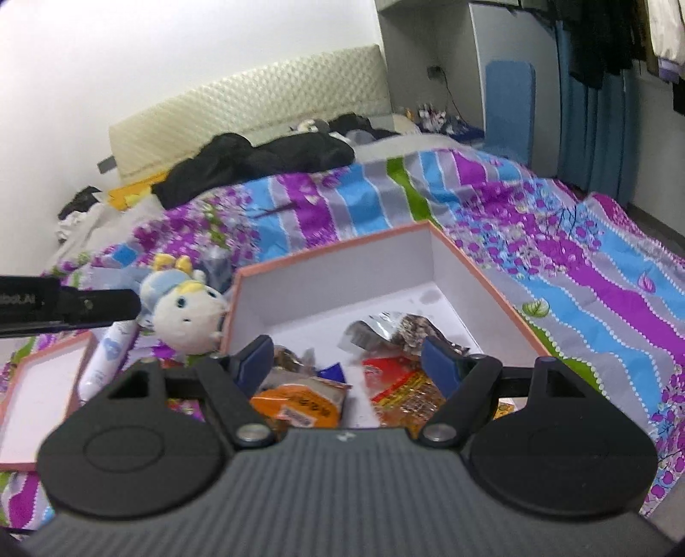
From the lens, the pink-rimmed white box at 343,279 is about 50.9 cm away.
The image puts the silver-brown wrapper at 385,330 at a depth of 39.6 cm.
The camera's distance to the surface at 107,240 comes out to 85.7 cm.
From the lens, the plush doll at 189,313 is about 43.7 cm away.
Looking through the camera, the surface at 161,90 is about 154.5 cm away.
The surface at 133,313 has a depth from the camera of 14.8 cm.
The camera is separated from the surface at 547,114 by 167.1 cm.
